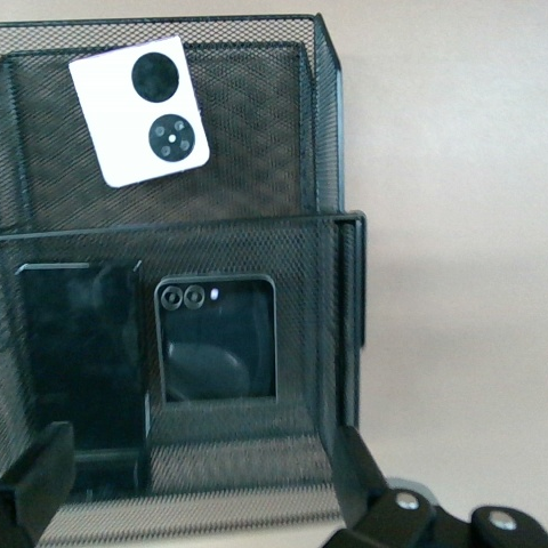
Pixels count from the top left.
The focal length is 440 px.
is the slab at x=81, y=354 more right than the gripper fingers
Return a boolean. False
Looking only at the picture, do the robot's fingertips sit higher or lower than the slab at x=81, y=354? Lower
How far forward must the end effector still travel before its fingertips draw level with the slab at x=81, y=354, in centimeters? 10.8 centimeters
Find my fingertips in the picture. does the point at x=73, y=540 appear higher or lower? Lower
